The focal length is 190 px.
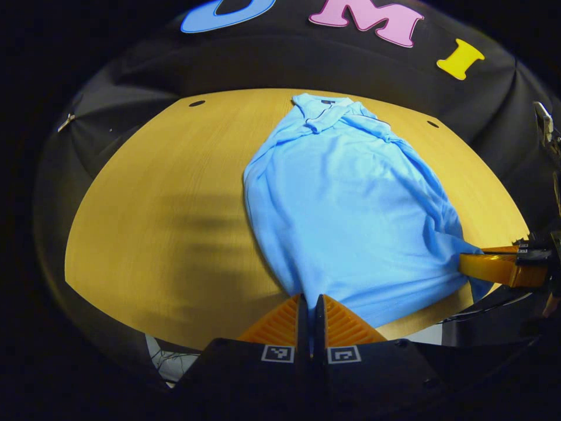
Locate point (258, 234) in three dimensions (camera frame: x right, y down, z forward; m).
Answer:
(-0.022, 0.026, 0.182)

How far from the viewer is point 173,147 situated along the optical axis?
1.003 feet

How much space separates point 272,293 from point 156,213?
18.7cm

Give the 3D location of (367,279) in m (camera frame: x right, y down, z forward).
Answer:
(0.075, 0.071, 0.147)

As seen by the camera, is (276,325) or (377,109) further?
(377,109)

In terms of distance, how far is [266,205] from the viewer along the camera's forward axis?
0.681 ft

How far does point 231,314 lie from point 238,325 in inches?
0.50

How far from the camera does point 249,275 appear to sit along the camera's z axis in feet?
0.549

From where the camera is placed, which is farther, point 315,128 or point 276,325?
point 315,128

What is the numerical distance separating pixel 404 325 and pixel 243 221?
0.211m

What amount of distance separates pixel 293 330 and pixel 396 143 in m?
0.387

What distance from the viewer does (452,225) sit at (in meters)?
0.172

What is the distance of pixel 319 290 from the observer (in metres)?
0.138

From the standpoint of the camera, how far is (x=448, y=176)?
266 millimetres

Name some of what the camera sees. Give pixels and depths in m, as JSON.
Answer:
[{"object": "wooden table", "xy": [174, 193], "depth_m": 0.233}]

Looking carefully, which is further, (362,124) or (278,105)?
(278,105)

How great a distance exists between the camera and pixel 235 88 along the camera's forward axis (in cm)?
52.0

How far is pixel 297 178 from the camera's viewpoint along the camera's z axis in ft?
0.790
